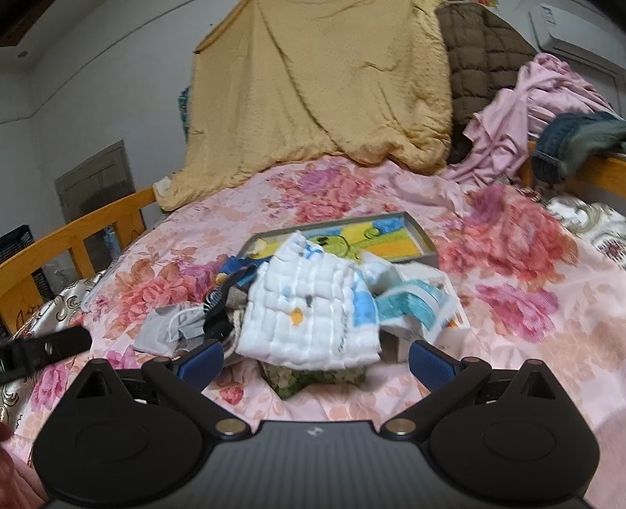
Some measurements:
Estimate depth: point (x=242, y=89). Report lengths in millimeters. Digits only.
1087
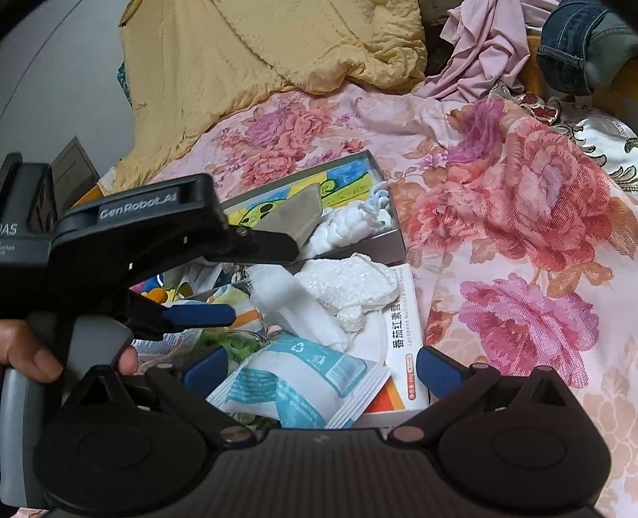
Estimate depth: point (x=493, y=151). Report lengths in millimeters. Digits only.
258
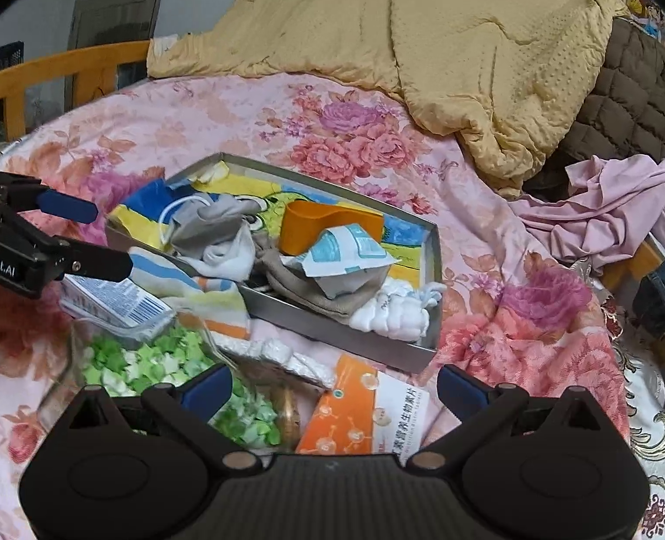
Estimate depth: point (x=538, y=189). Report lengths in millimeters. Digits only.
668
